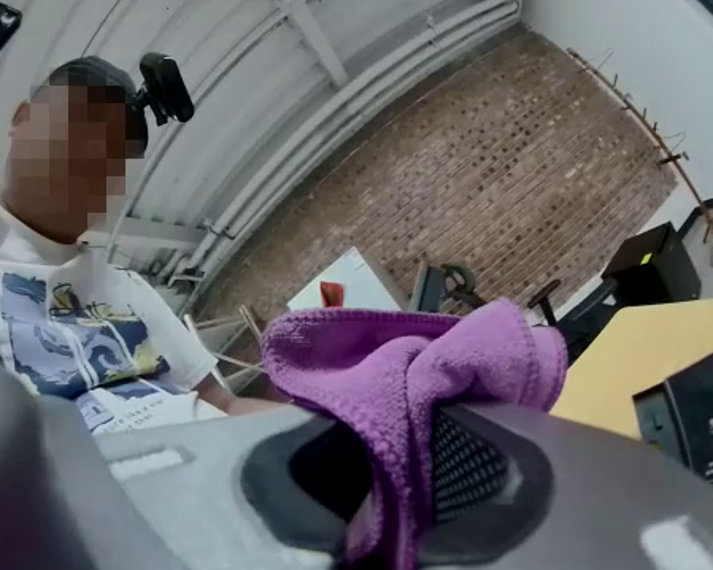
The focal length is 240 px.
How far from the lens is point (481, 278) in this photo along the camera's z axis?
1549 millimetres

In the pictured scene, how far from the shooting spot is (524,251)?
1.43 m

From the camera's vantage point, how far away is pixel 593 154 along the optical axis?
113.6 cm

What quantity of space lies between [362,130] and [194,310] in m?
2.58

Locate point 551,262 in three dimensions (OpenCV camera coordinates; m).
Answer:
(1.375, -0.147, 1.355)

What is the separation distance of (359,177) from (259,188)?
0.81 meters

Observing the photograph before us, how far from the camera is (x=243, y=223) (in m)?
1.95

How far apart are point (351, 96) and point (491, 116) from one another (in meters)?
1.09

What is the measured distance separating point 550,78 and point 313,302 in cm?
254.8

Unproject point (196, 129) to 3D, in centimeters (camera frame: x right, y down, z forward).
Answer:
(-117.8, -106.0, 140.2)

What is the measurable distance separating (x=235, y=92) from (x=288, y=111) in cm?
48.1

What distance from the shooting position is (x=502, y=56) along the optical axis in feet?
4.31

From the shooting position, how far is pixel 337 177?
1.90m

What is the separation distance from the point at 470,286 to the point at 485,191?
1.04 meters

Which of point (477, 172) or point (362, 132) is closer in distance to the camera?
point (477, 172)

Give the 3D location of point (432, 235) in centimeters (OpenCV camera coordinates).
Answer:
(54.8, -35.9, 165.7)

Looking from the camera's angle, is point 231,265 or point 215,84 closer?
point 215,84

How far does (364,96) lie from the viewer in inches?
59.80

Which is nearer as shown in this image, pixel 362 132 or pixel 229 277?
pixel 362 132

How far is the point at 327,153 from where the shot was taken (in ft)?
6.28

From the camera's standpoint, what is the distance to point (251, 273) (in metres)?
2.25
